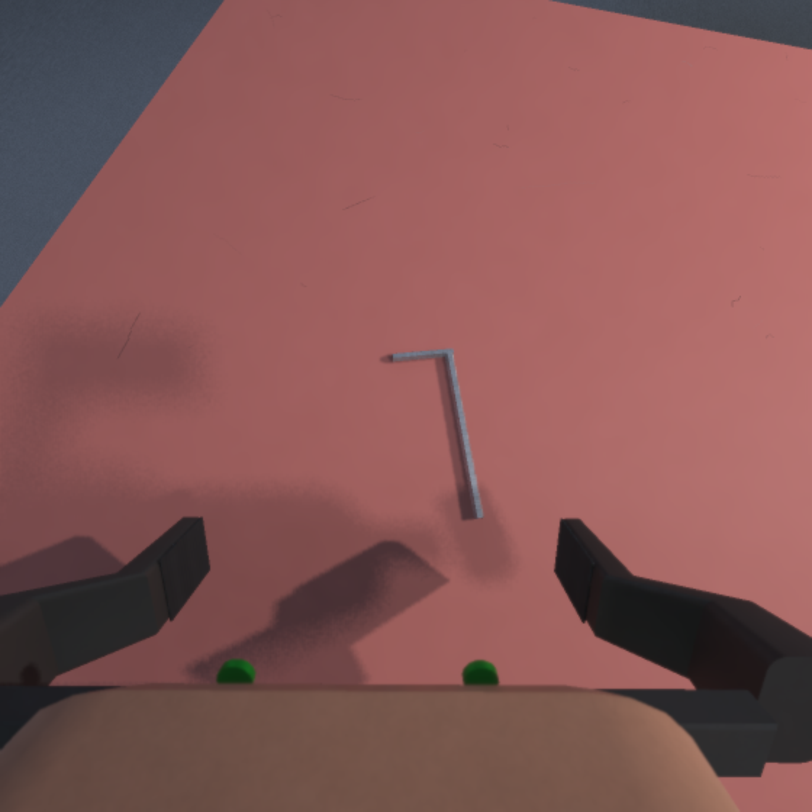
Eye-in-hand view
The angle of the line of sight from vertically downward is 21 deg.
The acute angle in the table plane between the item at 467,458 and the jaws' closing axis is 83 deg.
